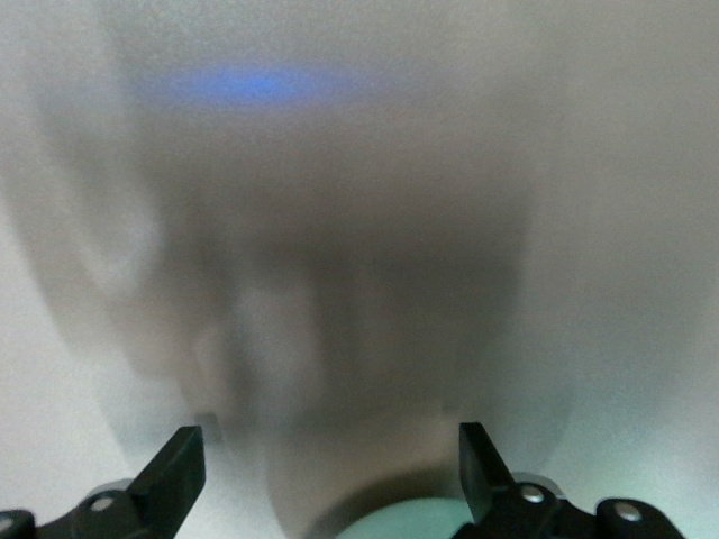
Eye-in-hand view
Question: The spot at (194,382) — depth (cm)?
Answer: 14.6 cm

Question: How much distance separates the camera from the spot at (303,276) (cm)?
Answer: 13.3 cm

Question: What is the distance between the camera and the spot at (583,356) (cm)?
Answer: 17.2 cm

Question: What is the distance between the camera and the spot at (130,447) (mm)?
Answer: 156 mm

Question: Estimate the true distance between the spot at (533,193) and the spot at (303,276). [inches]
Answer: 3.0 in

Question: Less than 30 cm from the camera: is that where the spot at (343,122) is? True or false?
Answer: true

